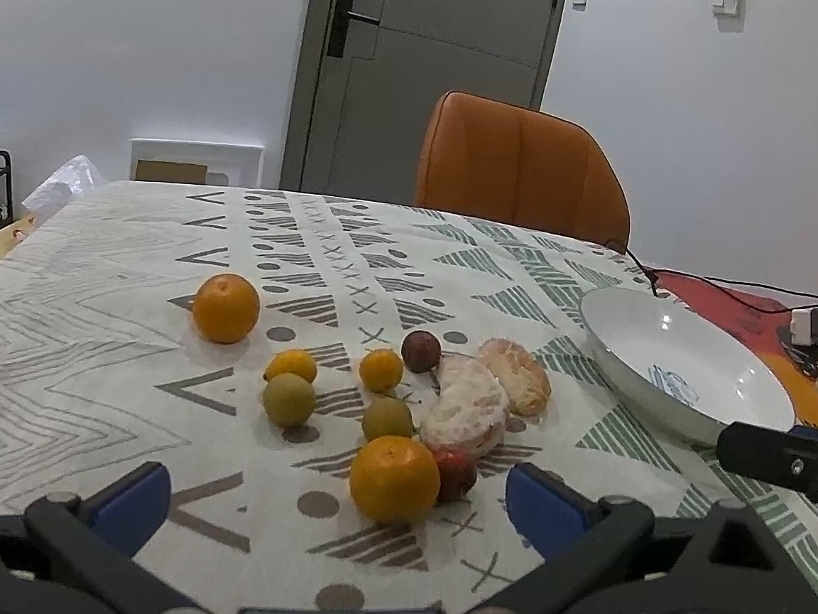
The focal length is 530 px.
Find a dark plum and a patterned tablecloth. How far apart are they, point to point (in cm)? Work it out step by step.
Dark plum: pixel (422, 351), depth ≈ 32.3 cm
Patterned tablecloth: pixel (62, 351), depth ≈ 27.8 cm
Difference across the image ≈ 21.3 cm
Depth difference = 32.3 - 27.8 = 4.5 cm
Distance = sqrt(difference across the image^2 + depth difference^2) = sqrt(21.3^2 + 4.5^2) = 21.8 cm
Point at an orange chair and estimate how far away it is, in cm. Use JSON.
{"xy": [520, 177], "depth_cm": 92.4}
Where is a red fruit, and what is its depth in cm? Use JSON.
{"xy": [456, 472], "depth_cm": 23.2}
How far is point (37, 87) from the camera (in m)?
1.451
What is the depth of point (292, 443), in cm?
25.5
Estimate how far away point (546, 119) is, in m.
0.929
